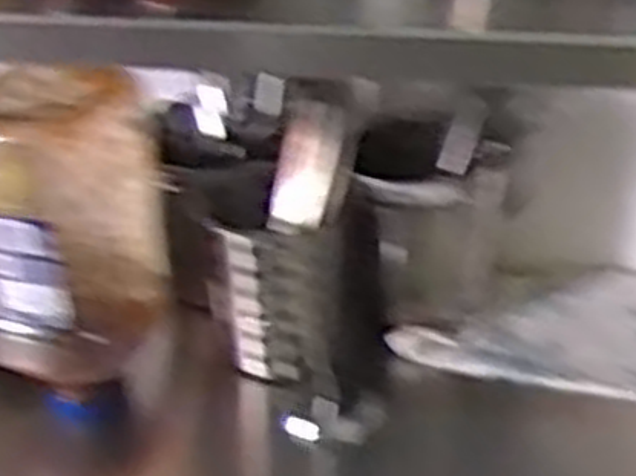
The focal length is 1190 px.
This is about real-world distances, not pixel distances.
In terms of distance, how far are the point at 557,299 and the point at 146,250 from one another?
320mm

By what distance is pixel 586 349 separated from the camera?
0.83 m

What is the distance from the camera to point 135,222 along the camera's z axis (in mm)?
735

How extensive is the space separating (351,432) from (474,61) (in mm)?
305

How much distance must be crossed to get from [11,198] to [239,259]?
0.15m

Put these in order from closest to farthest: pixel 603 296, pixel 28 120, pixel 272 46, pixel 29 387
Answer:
pixel 272 46
pixel 28 120
pixel 29 387
pixel 603 296

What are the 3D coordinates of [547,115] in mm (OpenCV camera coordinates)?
(158, -84, 813)

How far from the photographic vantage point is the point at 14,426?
2.585 ft

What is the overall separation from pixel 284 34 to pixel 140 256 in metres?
0.25

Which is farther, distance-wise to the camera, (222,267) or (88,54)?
(222,267)

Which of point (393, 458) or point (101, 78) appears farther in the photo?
point (393, 458)

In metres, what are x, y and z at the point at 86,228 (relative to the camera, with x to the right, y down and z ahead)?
(-0.134, -0.005, 0.693)

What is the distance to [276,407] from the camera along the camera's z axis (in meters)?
0.79

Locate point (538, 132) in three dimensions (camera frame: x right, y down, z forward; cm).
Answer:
(15.3, -7.3, 81.9)

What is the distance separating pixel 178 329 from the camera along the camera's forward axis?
93.2 cm

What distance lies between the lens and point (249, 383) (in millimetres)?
808

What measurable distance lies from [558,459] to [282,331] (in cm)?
20.6

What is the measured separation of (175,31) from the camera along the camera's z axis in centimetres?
54.3

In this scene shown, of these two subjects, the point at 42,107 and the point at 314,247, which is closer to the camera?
the point at 42,107

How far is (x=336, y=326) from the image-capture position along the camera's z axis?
0.81m

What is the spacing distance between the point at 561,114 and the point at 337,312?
0.676ft

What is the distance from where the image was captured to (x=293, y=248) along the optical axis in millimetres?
779

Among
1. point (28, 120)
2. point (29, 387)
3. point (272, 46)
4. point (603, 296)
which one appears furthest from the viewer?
point (603, 296)
